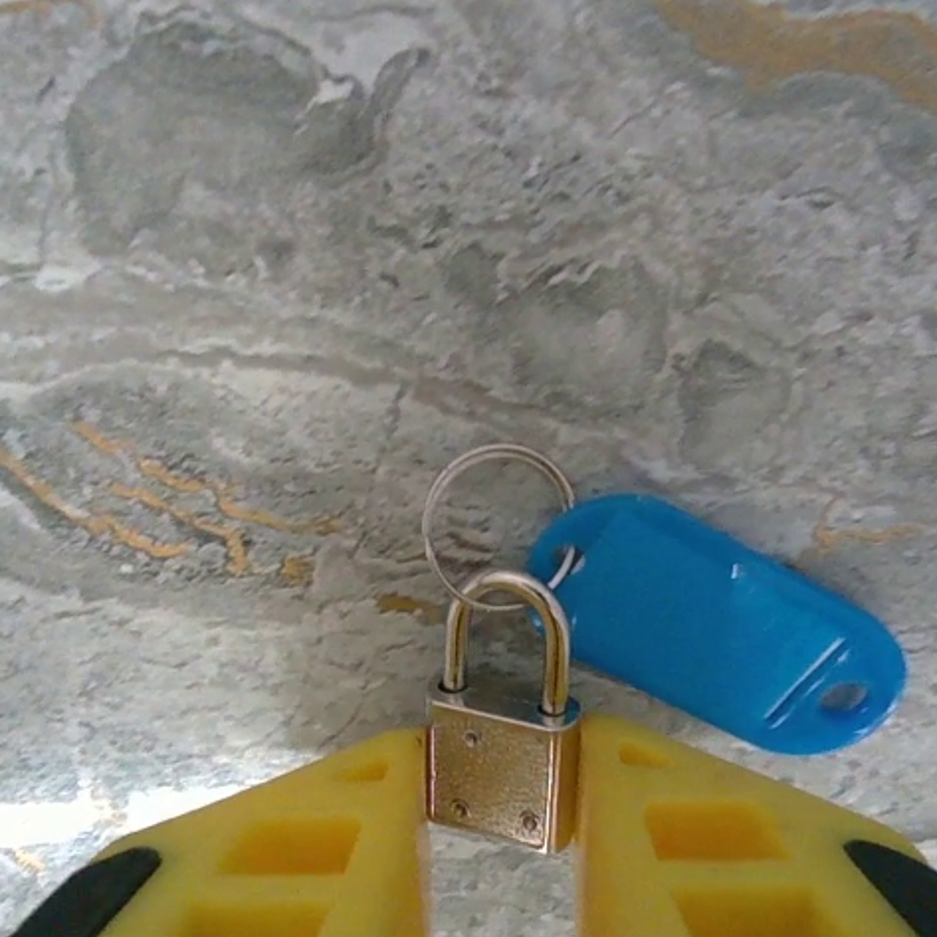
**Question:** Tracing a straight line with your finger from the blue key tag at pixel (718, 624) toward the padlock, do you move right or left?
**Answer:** left

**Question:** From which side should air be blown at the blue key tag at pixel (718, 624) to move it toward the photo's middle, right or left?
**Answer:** right

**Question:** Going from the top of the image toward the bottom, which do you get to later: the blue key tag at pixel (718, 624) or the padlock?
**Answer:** the padlock

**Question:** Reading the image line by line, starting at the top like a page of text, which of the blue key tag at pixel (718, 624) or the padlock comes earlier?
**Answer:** the blue key tag

